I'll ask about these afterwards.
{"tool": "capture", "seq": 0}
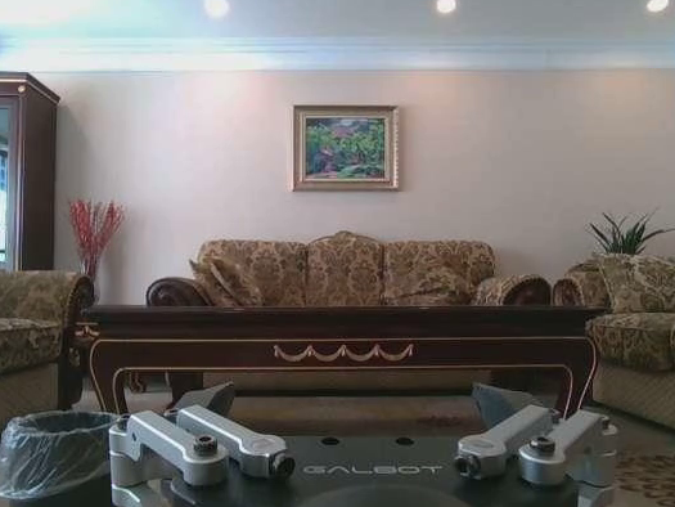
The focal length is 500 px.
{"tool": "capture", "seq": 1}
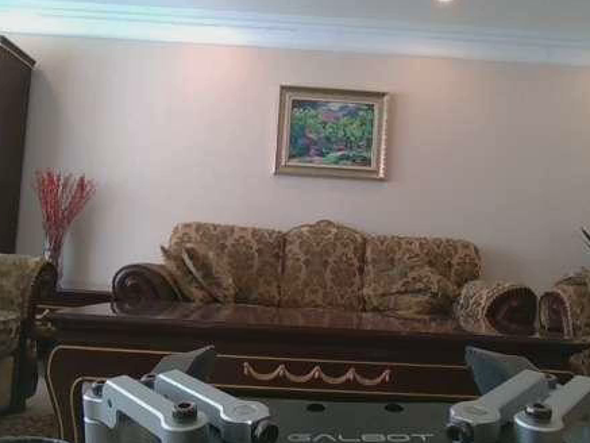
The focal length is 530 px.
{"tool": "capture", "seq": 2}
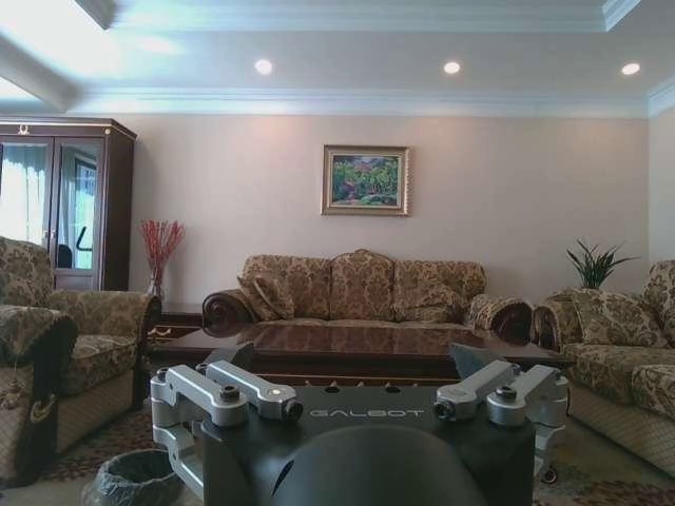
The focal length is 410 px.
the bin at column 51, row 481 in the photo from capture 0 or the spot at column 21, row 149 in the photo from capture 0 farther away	The spot at column 21, row 149 in the photo from capture 0.
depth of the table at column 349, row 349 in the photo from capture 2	1.74 m.
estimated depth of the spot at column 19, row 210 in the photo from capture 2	3.53 m.
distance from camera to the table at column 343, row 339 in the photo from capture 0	1.63 m.
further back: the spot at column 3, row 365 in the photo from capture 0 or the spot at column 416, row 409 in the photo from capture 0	The spot at column 416, row 409 in the photo from capture 0.
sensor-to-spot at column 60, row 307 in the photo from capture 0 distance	2.20 m.
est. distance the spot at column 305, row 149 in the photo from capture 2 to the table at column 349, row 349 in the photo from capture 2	2.55 m.
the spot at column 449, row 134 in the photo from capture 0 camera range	3.88 m.
